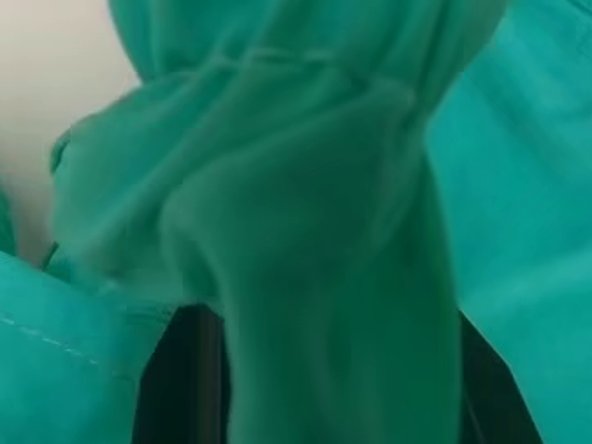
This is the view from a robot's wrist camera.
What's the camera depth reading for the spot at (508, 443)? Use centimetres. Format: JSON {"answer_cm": 6.8}
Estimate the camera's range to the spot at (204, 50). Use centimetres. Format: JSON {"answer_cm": 7.0}
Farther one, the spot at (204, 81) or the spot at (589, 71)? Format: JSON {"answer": "spot at (589, 71)"}
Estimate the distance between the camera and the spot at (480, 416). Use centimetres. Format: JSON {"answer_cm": 7.0}
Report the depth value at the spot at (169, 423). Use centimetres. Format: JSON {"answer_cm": 6.7}
